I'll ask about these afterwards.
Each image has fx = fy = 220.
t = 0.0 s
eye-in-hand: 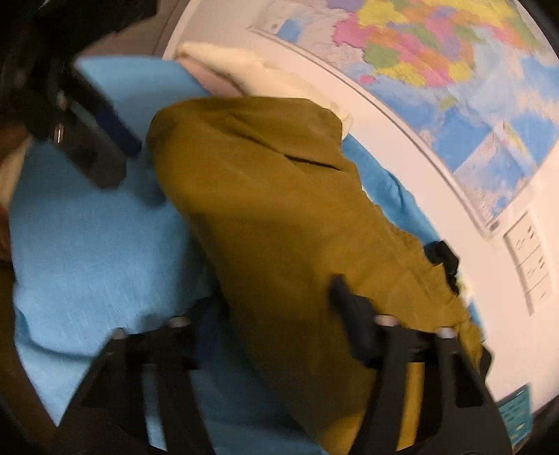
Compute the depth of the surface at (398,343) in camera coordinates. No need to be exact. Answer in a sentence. From the lens, the surface at (398,343) is about 63 millimeters away.
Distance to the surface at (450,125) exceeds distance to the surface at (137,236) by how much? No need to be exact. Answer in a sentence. Taking the surface at (137,236) as the reference, the surface at (450,125) is farther away by 178 millimeters.
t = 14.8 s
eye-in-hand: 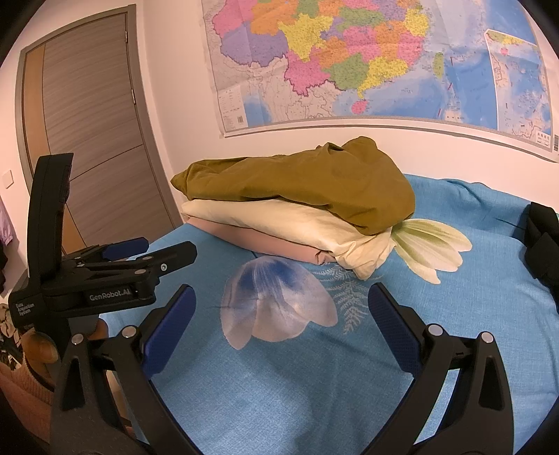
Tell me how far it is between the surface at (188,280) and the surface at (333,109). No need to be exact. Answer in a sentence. In the real scene, the surface at (188,280) and the surface at (333,109) are separated by 419 millimeters, point to point.
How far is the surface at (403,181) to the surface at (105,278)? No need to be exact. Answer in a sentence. A straight line from the surface at (403,181) to the surface at (105,278) would be 343 millimeters long.
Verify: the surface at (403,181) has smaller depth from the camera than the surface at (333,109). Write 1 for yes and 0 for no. 1
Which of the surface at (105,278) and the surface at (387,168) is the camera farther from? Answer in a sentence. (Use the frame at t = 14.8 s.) Between the surface at (105,278) and the surface at (387,168), the object deeper in the scene is the surface at (387,168).
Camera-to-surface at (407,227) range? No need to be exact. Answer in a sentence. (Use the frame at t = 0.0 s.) The picture puts the surface at (407,227) at a depth of 395 millimeters.
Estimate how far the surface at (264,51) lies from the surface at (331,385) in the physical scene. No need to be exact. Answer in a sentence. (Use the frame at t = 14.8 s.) The distance from the surface at (331,385) to the surface at (264,51) is 639 millimeters.
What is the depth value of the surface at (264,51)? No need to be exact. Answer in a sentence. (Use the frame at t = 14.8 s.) The depth of the surface at (264,51) is 412 millimeters.
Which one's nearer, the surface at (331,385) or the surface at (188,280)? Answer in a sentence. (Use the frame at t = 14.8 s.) Between the surface at (331,385) and the surface at (188,280), the one that comes first in depth is the surface at (331,385).
